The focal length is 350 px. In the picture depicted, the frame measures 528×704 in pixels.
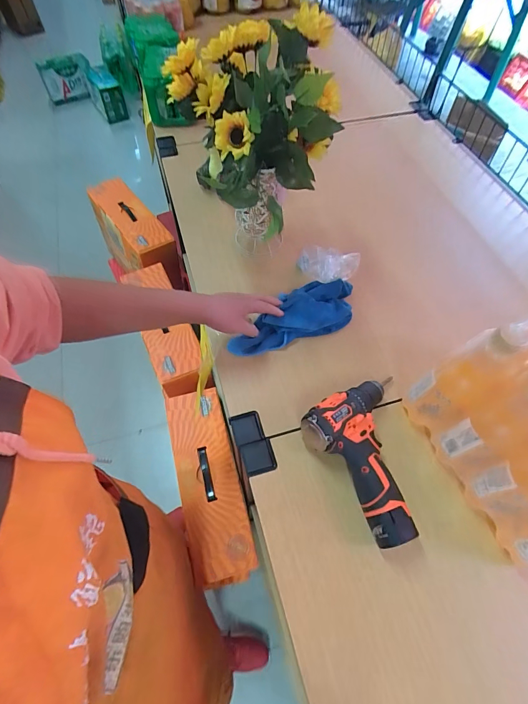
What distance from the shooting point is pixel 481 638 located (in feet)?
1.404

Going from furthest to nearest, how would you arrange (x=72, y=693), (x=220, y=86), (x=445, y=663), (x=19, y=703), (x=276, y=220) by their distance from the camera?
(x=276, y=220)
(x=220, y=86)
(x=445, y=663)
(x=72, y=693)
(x=19, y=703)

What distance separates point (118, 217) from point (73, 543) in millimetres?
1154

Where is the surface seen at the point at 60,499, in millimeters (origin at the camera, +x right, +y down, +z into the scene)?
(-143, 104, 247)

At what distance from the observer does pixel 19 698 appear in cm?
18.9

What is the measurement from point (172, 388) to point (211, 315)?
415 mm

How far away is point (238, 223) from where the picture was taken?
69.9 cm

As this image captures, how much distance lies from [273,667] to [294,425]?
1005mm

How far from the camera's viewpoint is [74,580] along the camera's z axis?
237mm

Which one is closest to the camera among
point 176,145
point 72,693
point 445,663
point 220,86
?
point 72,693

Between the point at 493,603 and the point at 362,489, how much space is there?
0.676ft

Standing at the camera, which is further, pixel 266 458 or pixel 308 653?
pixel 266 458

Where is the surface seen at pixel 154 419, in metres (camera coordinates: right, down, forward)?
(-0.434, 0.266, 1.388)

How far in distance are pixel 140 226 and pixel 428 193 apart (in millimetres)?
872

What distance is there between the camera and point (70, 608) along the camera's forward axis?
229 mm

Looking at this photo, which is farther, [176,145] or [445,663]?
[176,145]

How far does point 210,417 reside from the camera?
839mm

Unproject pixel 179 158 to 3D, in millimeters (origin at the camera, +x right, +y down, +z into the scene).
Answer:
(-210, -480, 868)

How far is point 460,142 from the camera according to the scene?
3.196 ft

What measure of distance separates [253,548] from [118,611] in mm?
472

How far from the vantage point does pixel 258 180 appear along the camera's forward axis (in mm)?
590

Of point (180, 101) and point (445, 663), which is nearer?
point (445, 663)

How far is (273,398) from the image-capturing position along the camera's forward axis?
0.576 meters
